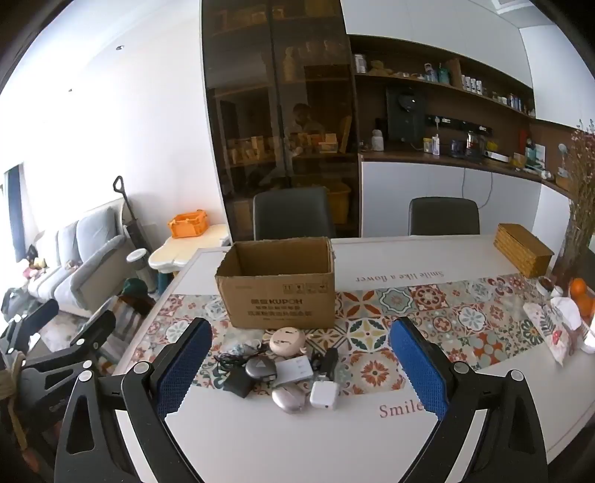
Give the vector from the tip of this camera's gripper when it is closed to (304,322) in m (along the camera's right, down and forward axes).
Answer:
(0.006, 0.104, 0.344)

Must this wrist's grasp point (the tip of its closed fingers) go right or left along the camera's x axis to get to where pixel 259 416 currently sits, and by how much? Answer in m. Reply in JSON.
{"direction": "left", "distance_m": 0.072}

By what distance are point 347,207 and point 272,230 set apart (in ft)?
1.83

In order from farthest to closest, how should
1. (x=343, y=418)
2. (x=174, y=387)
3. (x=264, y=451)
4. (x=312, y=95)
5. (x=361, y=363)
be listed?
1. (x=312, y=95)
2. (x=361, y=363)
3. (x=343, y=418)
4. (x=264, y=451)
5. (x=174, y=387)

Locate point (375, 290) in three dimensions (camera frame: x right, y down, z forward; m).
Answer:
(0.197, 0.092, 0.580)

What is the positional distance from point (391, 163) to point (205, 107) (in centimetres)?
111.2

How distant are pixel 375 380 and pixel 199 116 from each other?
187.7 cm

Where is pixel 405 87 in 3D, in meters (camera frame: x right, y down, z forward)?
(0.702, -1.134, 1.119)

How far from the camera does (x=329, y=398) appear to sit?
1.046 feet

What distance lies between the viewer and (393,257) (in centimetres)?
70.9

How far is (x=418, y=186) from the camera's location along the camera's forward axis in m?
1.13

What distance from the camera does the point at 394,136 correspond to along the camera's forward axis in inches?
51.30

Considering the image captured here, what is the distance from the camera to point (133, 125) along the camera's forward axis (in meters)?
1.37

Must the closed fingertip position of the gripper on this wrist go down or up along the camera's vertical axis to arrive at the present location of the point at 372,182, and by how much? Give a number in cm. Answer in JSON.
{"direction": "up", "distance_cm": 43.2}

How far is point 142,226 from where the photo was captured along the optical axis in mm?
1855

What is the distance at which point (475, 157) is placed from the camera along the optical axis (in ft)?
3.71

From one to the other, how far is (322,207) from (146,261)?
52.78 inches

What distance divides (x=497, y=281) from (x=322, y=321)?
0.57m

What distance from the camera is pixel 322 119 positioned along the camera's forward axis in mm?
1151

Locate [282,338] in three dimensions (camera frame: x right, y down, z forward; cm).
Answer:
(-3.6, 16.4, 43.5)

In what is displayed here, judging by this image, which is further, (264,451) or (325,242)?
(325,242)

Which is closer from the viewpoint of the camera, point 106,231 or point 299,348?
point 299,348

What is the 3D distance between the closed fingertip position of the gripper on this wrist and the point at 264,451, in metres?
0.31

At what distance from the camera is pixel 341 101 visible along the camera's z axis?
42.29 inches

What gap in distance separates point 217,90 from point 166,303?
1.19 meters

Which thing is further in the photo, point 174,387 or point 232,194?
point 232,194

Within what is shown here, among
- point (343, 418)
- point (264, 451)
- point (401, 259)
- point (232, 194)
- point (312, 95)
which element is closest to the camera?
point (264, 451)
